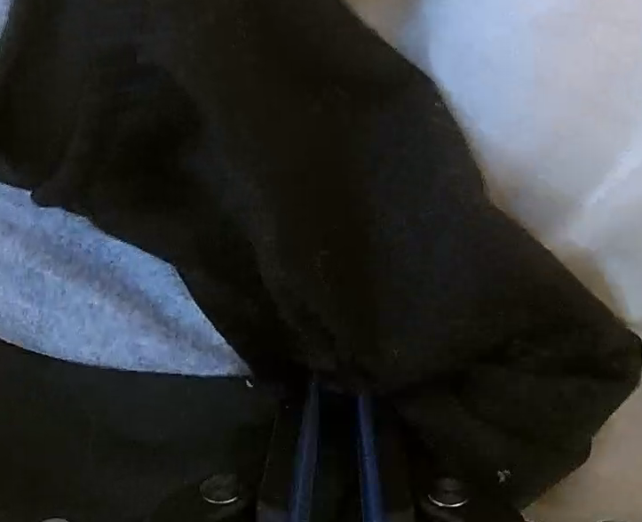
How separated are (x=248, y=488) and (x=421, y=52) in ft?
0.260

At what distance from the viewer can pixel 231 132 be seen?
0.087 meters

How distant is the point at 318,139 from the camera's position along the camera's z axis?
0.298 ft

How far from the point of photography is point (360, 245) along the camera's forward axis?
94 mm

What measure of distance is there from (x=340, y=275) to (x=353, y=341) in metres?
0.013

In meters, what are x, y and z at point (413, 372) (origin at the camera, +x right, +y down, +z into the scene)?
(0.017, 0.020, 0.098)

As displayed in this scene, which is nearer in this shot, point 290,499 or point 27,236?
point 290,499

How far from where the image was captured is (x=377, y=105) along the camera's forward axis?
0.090 m

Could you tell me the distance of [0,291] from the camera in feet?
0.395

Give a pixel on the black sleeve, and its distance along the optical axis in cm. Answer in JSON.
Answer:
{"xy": [265, 143], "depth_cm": 8.8}

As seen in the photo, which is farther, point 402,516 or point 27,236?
point 27,236

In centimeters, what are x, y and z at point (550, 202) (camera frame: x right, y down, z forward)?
(4.1, -1.0, 9.1)

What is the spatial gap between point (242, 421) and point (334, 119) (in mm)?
65

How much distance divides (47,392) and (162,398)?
0.034m

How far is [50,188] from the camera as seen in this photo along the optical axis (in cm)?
10.2

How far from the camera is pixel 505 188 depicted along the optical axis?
0.093 meters

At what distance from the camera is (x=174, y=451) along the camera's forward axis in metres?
0.115
